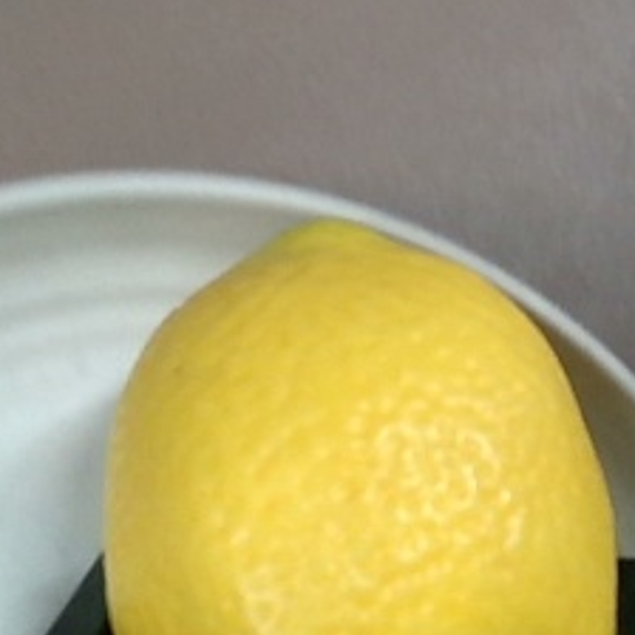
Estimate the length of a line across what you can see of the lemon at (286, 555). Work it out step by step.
Actual size ≈ 5.9 cm
Endpoints: (106, 555), (613, 555)
Apparent size = 613 − 106 = 507 px
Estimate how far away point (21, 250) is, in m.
0.16
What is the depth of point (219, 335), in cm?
13.0
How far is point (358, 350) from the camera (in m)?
0.12
